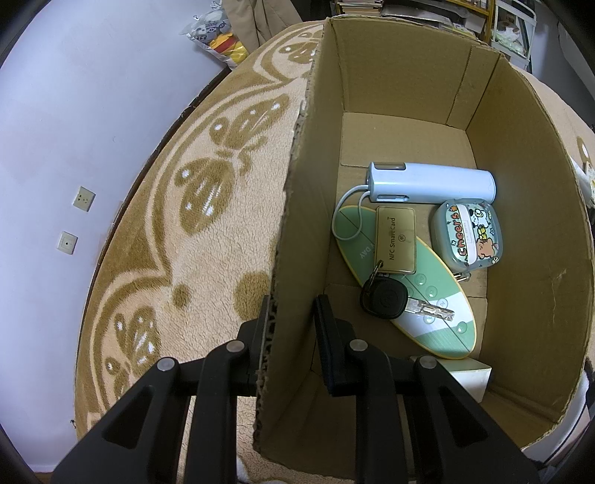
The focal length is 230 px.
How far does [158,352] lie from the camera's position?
186mm

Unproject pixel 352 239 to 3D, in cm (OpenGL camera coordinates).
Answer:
(4.0, 0.3, -15.8)

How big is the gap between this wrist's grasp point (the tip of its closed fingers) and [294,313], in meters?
0.044

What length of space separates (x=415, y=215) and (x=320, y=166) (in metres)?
0.096

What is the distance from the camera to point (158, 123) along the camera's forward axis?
811 millimetres

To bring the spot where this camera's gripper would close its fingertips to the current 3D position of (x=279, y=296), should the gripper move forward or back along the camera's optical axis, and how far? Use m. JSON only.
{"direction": "back", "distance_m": 0.062}

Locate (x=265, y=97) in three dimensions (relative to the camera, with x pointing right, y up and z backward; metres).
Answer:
(-0.038, 0.192, -0.259)

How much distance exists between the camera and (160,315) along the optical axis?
0.200 metres

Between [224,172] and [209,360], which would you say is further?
[224,172]

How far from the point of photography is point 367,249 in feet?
0.504

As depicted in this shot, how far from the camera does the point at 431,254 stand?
141 millimetres

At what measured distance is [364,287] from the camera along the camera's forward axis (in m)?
0.142

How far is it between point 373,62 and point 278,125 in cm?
12.8

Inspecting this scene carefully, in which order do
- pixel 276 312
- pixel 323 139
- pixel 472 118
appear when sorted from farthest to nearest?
pixel 472 118 > pixel 323 139 > pixel 276 312

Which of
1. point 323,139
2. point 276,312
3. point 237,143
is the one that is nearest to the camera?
point 276,312

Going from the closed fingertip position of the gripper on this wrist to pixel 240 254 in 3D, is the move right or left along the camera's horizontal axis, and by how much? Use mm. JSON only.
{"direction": "left", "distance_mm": 46}

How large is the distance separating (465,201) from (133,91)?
1.109 meters

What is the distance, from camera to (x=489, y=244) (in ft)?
0.384

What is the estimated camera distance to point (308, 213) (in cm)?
9.3

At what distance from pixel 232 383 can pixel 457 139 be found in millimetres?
255

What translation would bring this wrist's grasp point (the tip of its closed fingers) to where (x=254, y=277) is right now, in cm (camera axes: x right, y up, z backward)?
(-3.2, 0.8, -5.1)

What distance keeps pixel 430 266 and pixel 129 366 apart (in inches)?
12.83

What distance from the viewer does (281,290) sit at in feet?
0.232

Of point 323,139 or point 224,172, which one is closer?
point 323,139

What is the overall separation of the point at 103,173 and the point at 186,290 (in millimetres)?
915

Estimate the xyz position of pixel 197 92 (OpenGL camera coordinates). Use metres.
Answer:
(-0.488, 0.754, -0.895)

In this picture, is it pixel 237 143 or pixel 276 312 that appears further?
pixel 237 143
